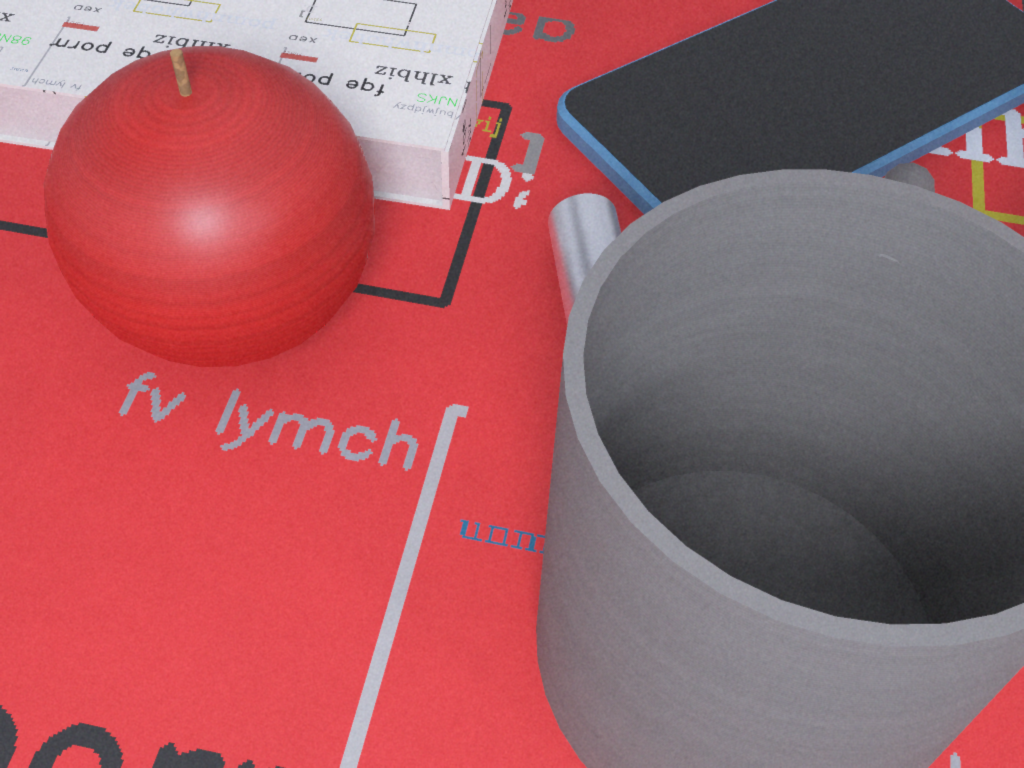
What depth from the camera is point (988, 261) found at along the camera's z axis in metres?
0.196

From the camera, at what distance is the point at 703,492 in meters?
0.268

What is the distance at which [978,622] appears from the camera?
0.151 metres

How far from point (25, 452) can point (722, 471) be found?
162 mm

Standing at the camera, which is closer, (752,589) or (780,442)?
(752,589)

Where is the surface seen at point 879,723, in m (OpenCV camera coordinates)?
(0.053, 0.049, 0.171)

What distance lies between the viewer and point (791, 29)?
36.3 cm

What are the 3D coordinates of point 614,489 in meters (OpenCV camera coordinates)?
(0.014, 0.014, 0.161)

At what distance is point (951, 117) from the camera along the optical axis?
1.116ft

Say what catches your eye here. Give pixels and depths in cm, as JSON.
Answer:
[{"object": "mug", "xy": [795, 471], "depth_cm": 26.6}]

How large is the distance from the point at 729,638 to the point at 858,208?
3.25 inches

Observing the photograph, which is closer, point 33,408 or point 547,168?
point 33,408

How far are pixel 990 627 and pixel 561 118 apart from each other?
222 millimetres

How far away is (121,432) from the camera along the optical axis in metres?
0.278

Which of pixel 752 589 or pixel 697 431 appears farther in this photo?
pixel 697 431

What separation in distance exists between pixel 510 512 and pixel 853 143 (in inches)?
5.96

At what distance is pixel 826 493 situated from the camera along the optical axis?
0.874 feet

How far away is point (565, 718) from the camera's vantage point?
231 millimetres
